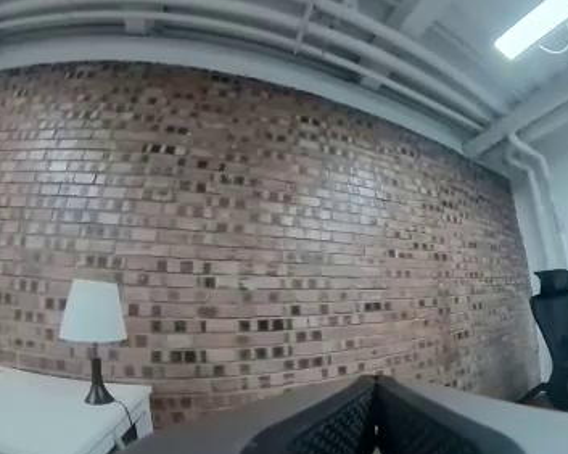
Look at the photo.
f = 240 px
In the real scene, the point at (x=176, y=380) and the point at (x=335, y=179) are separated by 48.3 inches, point to point.
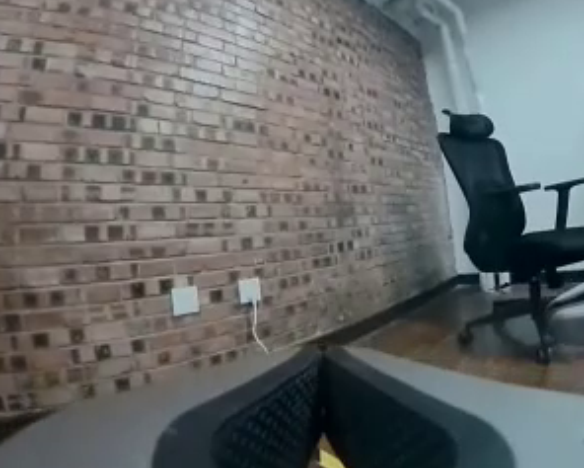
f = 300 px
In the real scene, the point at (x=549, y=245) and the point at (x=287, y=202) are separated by 41.8 inches, point to point.
